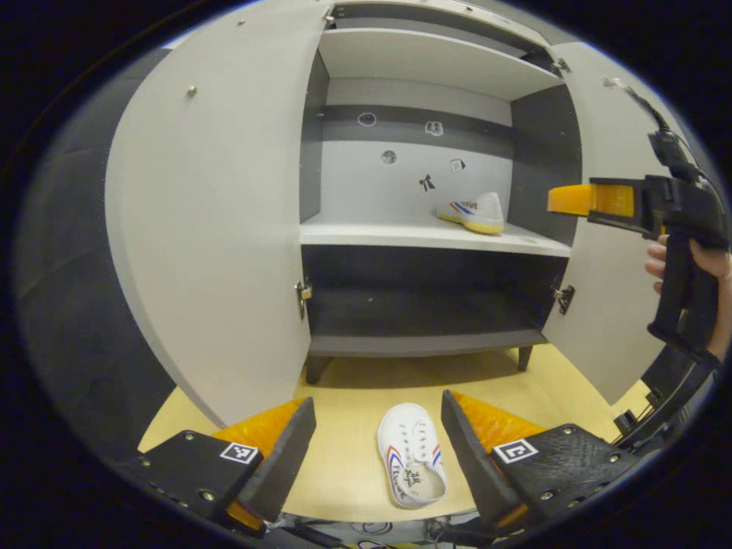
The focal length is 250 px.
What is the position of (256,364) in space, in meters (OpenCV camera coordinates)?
(-0.102, 0.094, 0.195)

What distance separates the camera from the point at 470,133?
0.445 meters

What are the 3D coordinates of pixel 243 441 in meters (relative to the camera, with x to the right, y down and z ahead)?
(-0.058, 0.087, 0.076)

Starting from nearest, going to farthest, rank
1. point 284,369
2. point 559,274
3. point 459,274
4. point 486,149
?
point 284,369, point 559,274, point 486,149, point 459,274

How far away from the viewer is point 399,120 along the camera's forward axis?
439 millimetres

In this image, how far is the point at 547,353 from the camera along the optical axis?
0.474m

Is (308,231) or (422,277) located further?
(422,277)

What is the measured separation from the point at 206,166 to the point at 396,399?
1.552 feet

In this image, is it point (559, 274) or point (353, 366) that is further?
point (353, 366)

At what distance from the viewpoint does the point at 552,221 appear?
370 millimetres

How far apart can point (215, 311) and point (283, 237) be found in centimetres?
14.0

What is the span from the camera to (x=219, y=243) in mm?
141

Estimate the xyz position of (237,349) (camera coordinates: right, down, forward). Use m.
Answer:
(-0.101, 0.067, 0.164)

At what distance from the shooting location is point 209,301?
132 millimetres

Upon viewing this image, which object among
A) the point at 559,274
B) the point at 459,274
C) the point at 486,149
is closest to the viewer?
the point at 559,274

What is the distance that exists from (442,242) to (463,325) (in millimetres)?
230

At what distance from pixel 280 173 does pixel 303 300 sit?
0.669 feet

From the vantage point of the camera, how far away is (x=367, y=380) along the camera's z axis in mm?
448

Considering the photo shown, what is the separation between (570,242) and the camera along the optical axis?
322 mm

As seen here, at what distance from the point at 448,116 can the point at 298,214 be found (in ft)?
1.488

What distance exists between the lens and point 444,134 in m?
0.450

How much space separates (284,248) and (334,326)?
0.798 ft

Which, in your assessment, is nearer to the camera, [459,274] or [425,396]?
[425,396]
